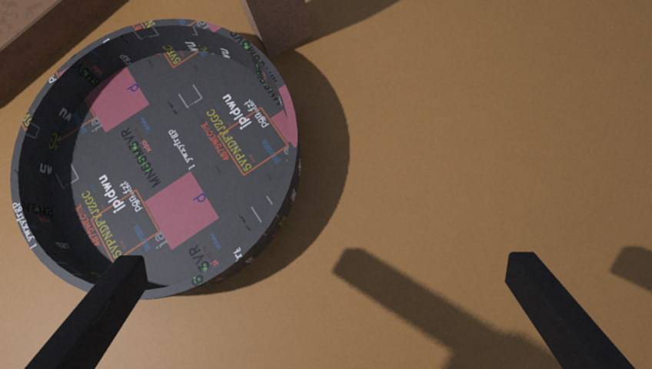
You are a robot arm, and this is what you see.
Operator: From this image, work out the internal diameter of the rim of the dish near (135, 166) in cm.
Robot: 11
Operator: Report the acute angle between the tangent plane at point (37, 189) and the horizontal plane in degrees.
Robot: 84
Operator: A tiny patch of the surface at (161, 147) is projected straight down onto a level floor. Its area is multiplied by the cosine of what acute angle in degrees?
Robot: 0
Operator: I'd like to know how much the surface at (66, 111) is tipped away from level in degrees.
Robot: 84
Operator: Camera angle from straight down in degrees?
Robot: 17
